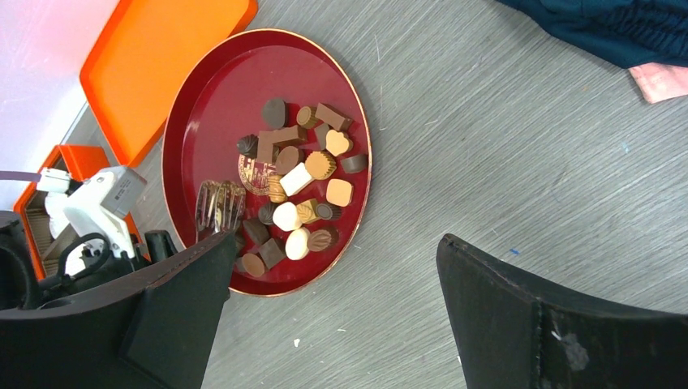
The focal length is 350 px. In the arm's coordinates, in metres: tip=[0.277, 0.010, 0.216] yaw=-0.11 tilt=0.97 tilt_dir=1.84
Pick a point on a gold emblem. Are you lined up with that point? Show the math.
Gold emblem: pixel (254, 170)
Spot straight below the gripper: (440, 217)
Error right in the image ~ -0.218 m
Error up in the image ~ 0.051 m
Image right, in the arm's axes = (cos(yaw), sin(yaw)) = (cos(-0.11), sin(-0.11)) = (0.994, -0.110)
Image up, in the arm's axes = (-sin(yaw), cos(yaw)) = (0.110, 0.994)
Move = error right * image right + error up * image up = -0.218 * (0.994, -0.110) + 0.051 * (0.110, 0.994) = (-0.211, 0.075) m
Goal = tip + move = (0.277, 0.010) + (-0.211, 0.075) = (0.066, 0.085) m
Length of the move = sqrt((-0.211)**2 + 0.075**2) = 0.224 m
Lined up (within 0.02 m)? 0.224 >= 0.02, so no
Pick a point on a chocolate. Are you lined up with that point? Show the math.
Chocolate: pixel (273, 113)
Spot straight below the gripper: (440, 217)
Error right in the image ~ -0.173 m
Error up in the image ~ 0.112 m
Image right, in the arm's axes = (cos(yaw), sin(yaw)) = (cos(-0.11), sin(-0.11)) = (0.994, -0.110)
Image up, in the arm's axes = (-sin(yaw), cos(yaw)) = (0.110, 0.994)
Move = error right * image right + error up * image up = -0.173 * (0.994, -0.110) + 0.112 * (0.110, 0.994) = (-0.160, 0.130) m
Goal = tip + move = (0.277, 0.010) + (-0.160, 0.130) = (0.117, 0.140) m
Length of the move = sqrt((-0.160)**2 + 0.130**2) = 0.206 m
Lined up (within 0.02 m)? 0.206 >= 0.02, so no
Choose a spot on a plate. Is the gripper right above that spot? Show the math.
Plate: pixel (266, 65)
Spot straight below the gripper: (440, 217)
Error right in the image ~ -0.198 m
Error up in the image ~ 0.174 m
Image right, in the arm's axes = (cos(yaw), sin(yaw)) = (cos(-0.11), sin(-0.11)) = (0.994, -0.110)
Image up, in the arm's axes = (-sin(yaw), cos(yaw)) = (0.110, 0.994)
Move = error right * image right + error up * image up = -0.198 * (0.994, -0.110) + 0.174 * (0.110, 0.994) = (-0.178, 0.195) m
Goal = tip + move = (0.277, 0.010) + (-0.178, 0.195) = (0.099, 0.205) m
Length of the move = sqrt((-0.178)**2 + 0.195**2) = 0.264 m
Lined up (within 0.02 m)? 0.264 >= 0.02, so no
